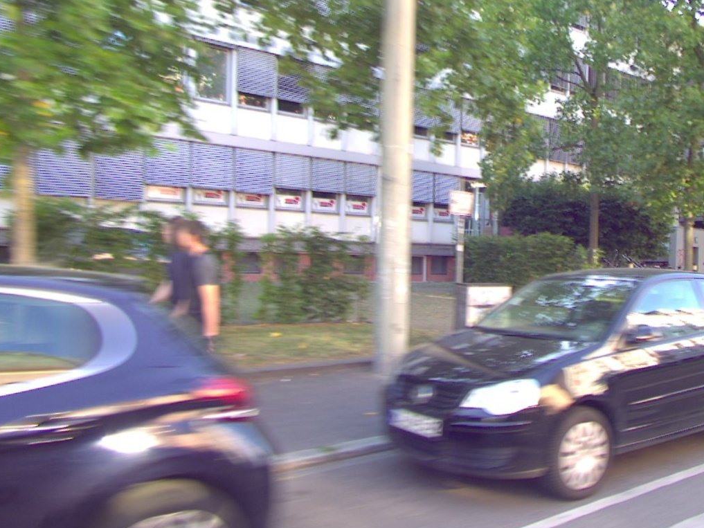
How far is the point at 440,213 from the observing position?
2918 cm

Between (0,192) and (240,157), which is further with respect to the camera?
(240,157)

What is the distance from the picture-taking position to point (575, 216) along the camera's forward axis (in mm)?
25594

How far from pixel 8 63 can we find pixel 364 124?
4.03 meters

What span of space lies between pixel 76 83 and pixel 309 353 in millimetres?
4027

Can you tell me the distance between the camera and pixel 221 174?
2382 cm

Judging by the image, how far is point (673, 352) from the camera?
4.81 meters

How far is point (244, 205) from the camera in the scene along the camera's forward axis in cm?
2439

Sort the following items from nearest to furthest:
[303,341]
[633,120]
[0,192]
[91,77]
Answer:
[91,77] < [303,341] < [633,120] < [0,192]

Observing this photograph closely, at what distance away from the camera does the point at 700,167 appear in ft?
49.4

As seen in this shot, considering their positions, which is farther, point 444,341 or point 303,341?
point 303,341

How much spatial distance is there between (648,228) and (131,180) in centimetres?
1745

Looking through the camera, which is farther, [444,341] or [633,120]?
[633,120]

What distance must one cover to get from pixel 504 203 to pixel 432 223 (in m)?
7.00

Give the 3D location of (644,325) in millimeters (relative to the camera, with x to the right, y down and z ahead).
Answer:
(2019, 412, 4533)

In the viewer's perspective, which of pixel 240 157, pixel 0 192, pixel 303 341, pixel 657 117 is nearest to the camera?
pixel 303 341

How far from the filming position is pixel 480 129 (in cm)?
1364

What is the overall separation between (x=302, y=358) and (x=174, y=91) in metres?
3.47

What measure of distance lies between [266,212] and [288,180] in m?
1.38

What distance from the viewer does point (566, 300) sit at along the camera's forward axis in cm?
506

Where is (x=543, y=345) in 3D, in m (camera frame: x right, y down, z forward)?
(1.27, 0.52, 4.43)

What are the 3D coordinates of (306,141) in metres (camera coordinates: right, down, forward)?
(-1.61, -4.30, 25.57)

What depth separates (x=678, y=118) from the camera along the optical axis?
521 inches
